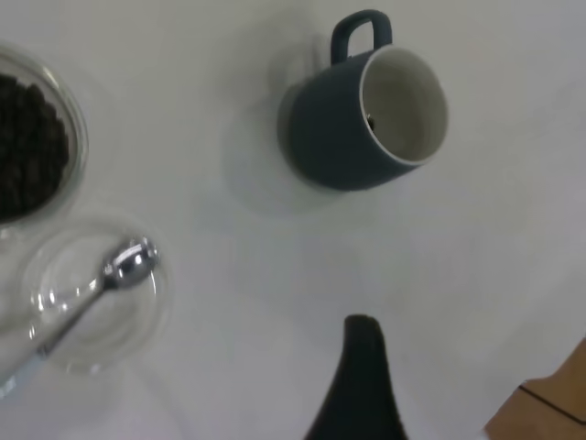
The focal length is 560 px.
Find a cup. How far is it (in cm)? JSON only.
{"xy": [389, 130], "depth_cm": 42.1}
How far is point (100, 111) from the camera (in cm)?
35.8
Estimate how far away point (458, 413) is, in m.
0.495
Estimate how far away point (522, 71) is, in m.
0.593
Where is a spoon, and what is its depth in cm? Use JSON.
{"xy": [133, 260], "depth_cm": 35.7}
